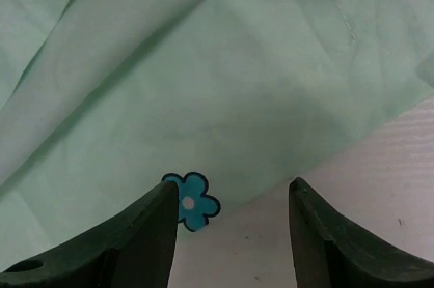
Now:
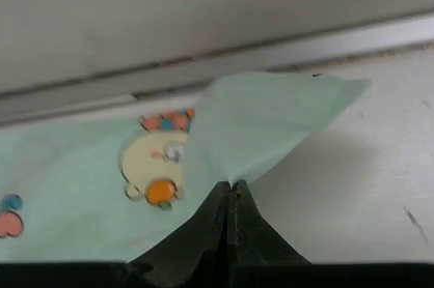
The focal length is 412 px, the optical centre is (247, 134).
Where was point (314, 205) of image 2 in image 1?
out of view
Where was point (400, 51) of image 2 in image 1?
out of view
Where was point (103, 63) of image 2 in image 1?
out of view
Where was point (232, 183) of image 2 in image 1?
on the gripper
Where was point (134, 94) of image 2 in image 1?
out of view
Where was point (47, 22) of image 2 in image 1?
out of view
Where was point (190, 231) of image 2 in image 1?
on the gripper
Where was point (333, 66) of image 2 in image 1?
out of view
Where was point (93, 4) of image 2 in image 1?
out of view
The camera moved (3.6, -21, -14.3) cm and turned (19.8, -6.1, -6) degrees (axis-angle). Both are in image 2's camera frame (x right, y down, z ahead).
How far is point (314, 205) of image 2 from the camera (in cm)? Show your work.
Match in image 1: out of view, so can't triangulate
Depth by eye: about 30.2 cm
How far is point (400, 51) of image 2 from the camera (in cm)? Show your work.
Match in image 1: out of view, so can't triangulate
Depth by eye: about 30.9 cm
